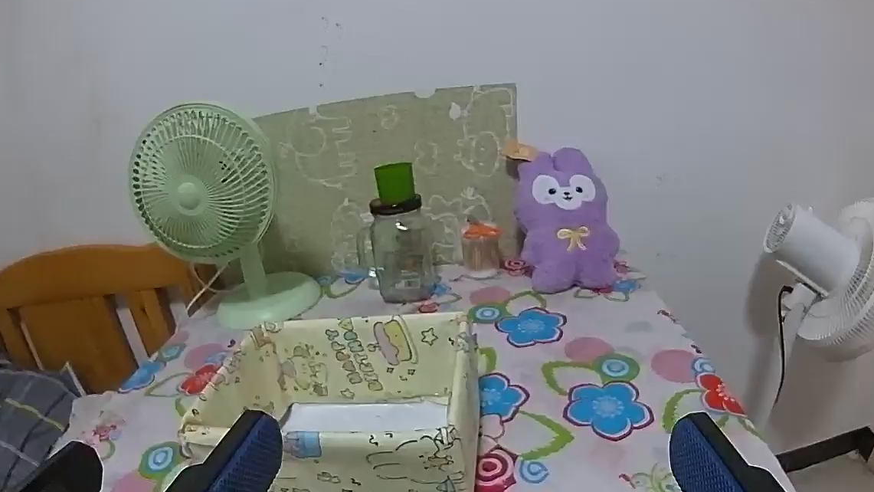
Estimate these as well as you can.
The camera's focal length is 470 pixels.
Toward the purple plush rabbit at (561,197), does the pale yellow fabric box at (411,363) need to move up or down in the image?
Up
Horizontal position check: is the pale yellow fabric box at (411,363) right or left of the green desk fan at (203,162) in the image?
Right
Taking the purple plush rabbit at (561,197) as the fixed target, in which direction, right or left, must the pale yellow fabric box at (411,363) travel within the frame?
Right
